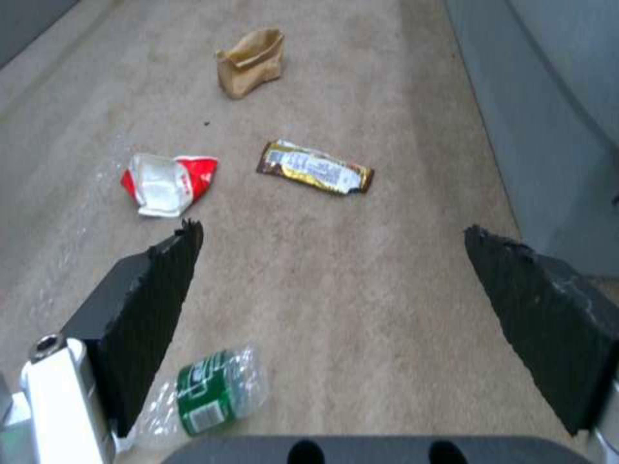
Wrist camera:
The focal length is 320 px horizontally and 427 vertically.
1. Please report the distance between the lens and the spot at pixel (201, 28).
93.4 centimeters from the camera.
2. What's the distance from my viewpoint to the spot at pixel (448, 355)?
About 38.8 centimeters.
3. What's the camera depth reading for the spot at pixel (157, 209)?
Its depth is about 53.7 centimeters.
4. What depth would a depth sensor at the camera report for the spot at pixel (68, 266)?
Depth: 49.8 centimeters.
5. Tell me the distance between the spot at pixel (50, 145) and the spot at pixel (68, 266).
It's about 30.4 centimeters.
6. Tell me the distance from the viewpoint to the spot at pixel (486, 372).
I'd estimate 37.4 centimeters.
